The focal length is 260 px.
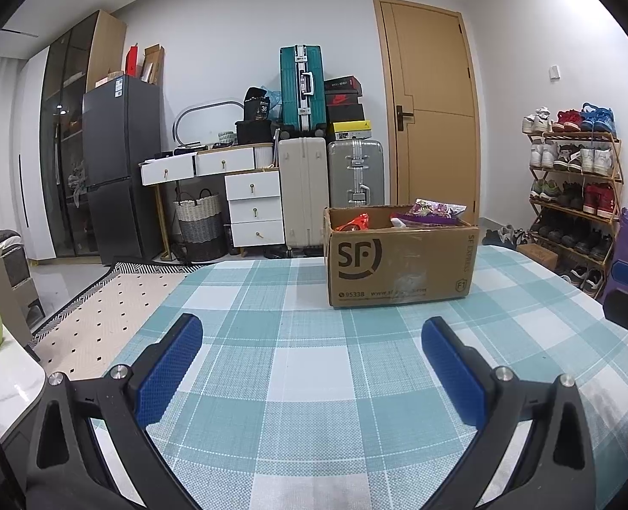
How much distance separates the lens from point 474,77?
2172 millimetres

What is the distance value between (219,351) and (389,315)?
0.820ft

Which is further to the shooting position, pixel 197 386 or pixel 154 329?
pixel 154 329

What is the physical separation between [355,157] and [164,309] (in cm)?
169.7

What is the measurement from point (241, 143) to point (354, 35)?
1.723 metres

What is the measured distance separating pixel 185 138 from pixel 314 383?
2586 mm

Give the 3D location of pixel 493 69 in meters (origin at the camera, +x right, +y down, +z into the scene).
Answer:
(2.010, -2.013, 1.839)

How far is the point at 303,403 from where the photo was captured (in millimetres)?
239

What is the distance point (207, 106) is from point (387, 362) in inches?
102.75

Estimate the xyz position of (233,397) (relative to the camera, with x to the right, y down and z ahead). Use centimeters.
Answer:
(-8.5, 15.4, 24.5)

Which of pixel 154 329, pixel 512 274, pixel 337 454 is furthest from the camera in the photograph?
pixel 512 274

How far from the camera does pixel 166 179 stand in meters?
1.750

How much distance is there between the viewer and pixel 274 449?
0.186 meters

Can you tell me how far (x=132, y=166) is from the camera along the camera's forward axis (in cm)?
171.0

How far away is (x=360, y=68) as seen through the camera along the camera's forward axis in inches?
83.64

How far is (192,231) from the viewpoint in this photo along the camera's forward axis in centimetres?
197.5

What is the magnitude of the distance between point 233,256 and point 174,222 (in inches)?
27.42

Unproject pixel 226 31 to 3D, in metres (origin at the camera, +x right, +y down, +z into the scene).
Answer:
(-0.883, -2.243, 1.834)

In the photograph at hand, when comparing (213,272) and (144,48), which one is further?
(144,48)

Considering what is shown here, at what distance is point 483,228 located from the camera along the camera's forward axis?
8.571ft

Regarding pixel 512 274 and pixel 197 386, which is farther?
pixel 512 274

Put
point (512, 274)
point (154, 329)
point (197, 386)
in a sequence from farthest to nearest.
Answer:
point (512, 274) → point (154, 329) → point (197, 386)

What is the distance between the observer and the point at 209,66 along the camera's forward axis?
1.949m
